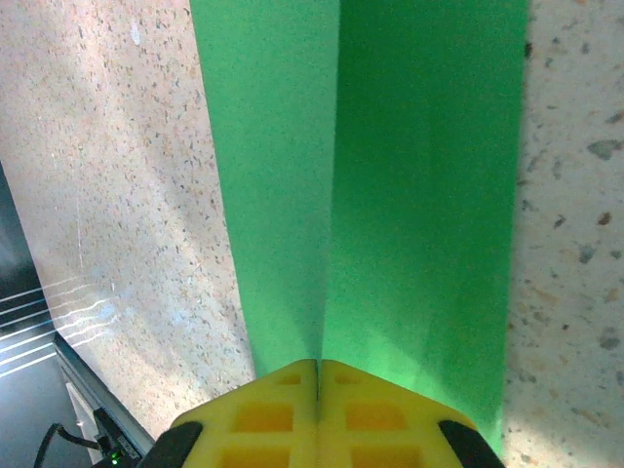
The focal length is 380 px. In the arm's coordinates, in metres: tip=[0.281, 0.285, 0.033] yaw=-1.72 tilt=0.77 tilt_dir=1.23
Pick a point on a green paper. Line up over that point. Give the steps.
Green paper: at (416, 140)
Spot straight below the gripper: (374, 340)
Gap right in the image ≈ 0.011 m
Gap up in the image ≈ 0.056 m
Image right, in the arm's axes = (cos(yaw), sin(yaw)) = (cos(-1.72), sin(-1.72)) = (-0.149, -0.989)
Image up, in the arm's axes = (-sin(yaw), cos(yaw)) = (0.989, -0.149)
Move = gap right · image right + gap up · image up = 0.011 · (-0.149, -0.989) + 0.056 · (0.989, -0.149) = (0.054, -0.019) m
Target = tip + move = (0.281, 0.285) + (0.054, -0.019) = (0.335, 0.266) m
Distance to move = √(0.054² + (-0.019)²) = 0.057 m
Lined up before moving (within 0.02 m)? 0.057 ≥ 0.02, so no
